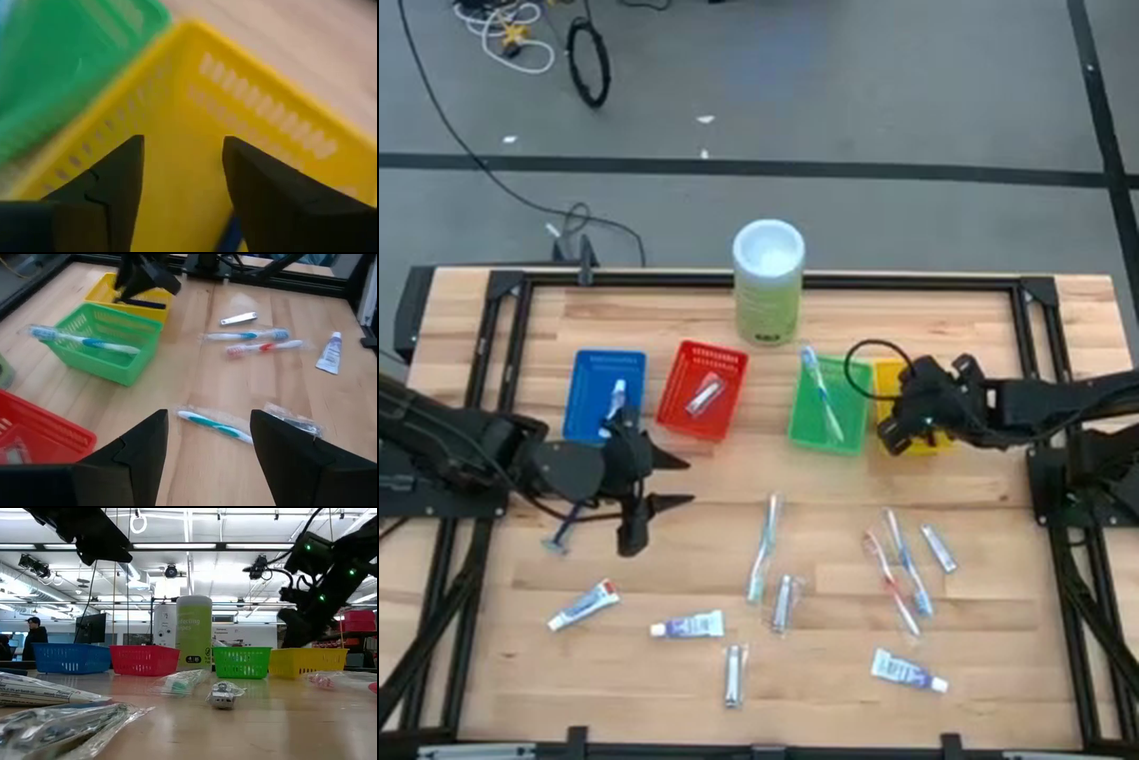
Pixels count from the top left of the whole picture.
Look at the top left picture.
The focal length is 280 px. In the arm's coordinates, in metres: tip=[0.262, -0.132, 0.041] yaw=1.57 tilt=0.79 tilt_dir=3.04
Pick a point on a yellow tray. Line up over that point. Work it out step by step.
Yellow tray: at (252, 114)
Spot straight below the gripper: (172, 169)
Gap right in the image ~ 0.040 m
Gap up in the image ~ 0.024 m
Image right, in the arm's axes = (cos(yaw), sin(yaw)) = (cos(1.57), sin(1.57)) = (0.001, 1.000)
Image up, in the arm's axes = (-sin(yaw), cos(yaw)) = (-1.000, 0.001)
Move = gap right * image right + gap up * image up = 0.040 * (0.001, 1.000) + 0.024 * (-1.000, 0.001) = (-0.024, 0.040) m
Goal = tip + move = (0.262, -0.132) + (-0.024, 0.040) = (0.238, -0.092) m
Distance to move = sqrt((-0.024)**2 + 0.040**2) = 0.047 m
Already lined up (within 0.02 m)? 0.047 >= 0.02, so no
